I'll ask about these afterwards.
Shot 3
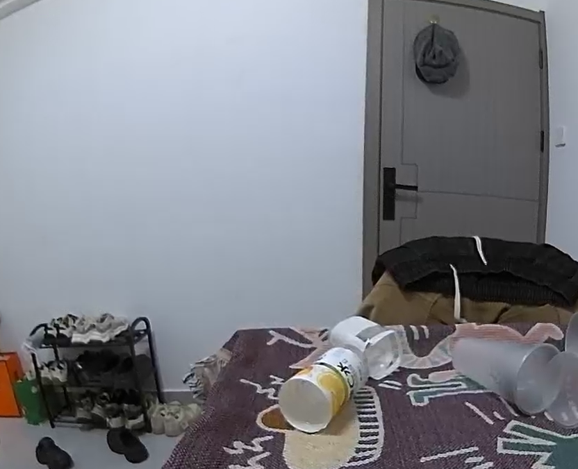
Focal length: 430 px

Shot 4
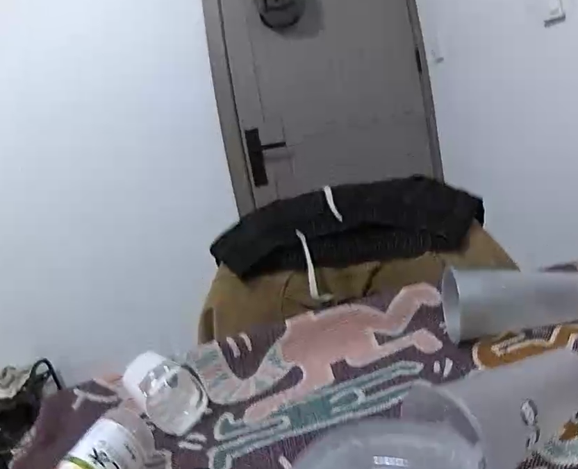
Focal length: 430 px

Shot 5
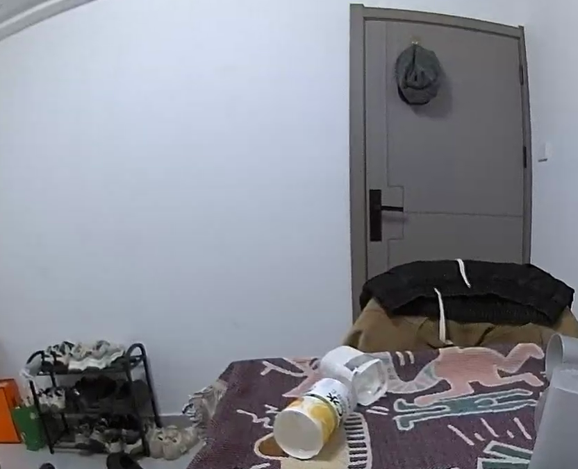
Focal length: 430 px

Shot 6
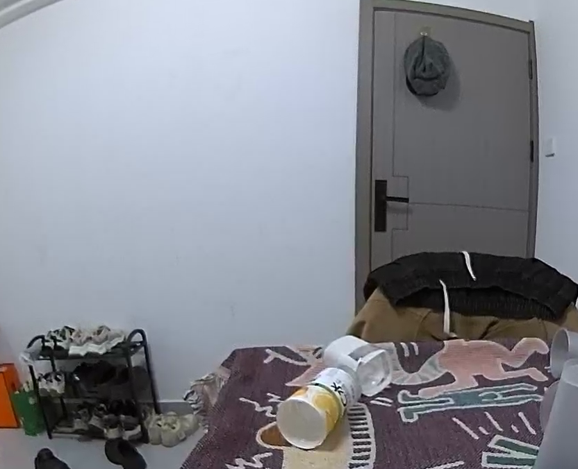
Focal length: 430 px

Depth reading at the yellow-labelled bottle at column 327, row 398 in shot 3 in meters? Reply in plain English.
Somewhere near 0.41 meters.

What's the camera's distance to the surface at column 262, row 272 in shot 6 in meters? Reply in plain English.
It's about 1.98 meters away.

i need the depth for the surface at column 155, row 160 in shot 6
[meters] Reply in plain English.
1.97 meters from the camera.

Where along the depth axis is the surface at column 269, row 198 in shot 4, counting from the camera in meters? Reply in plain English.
Around 1.77 meters.

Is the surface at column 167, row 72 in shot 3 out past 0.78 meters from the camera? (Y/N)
Y

